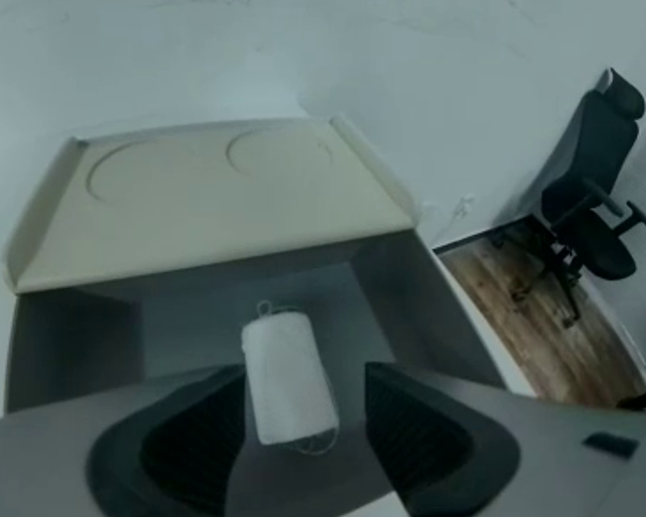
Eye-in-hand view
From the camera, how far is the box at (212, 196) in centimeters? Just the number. 13.7
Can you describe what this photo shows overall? A gripper with two dark, ridged fingers is positioned around a white, rounded bundle with a thin loop of cord, in front of a grey open compartment with a pale raised panel behind it. The wall behind is plain and pale. Off to the right, a black office chair stands on a wood-look floor.
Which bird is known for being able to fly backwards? The hummingbird
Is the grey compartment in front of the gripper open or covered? It is open.
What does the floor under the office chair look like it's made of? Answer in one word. Wood
